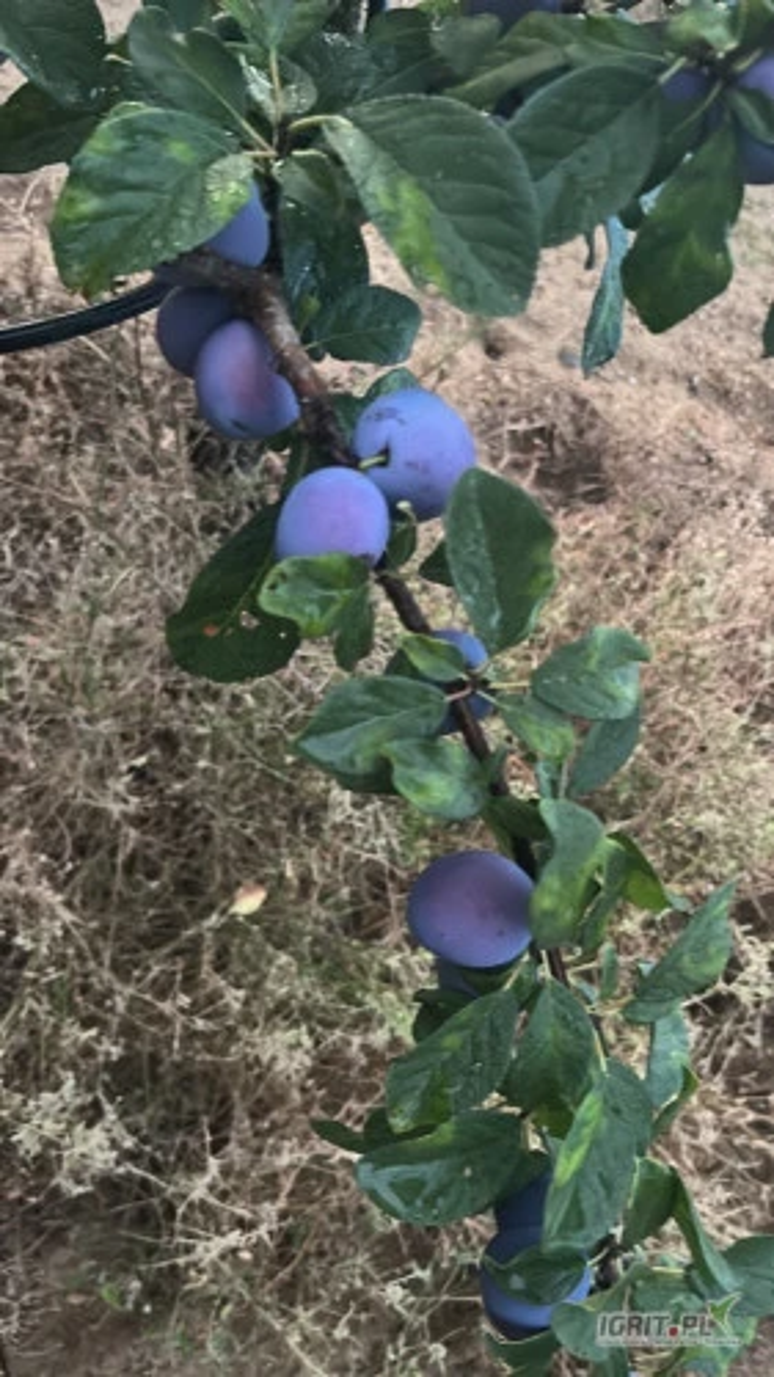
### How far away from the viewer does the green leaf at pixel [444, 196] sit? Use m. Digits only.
0.736

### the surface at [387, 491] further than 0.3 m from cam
Yes.

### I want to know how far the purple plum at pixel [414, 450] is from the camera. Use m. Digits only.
0.761

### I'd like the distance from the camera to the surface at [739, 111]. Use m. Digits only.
0.754

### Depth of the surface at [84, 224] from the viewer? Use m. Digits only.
0.725

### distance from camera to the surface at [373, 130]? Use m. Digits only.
0.752

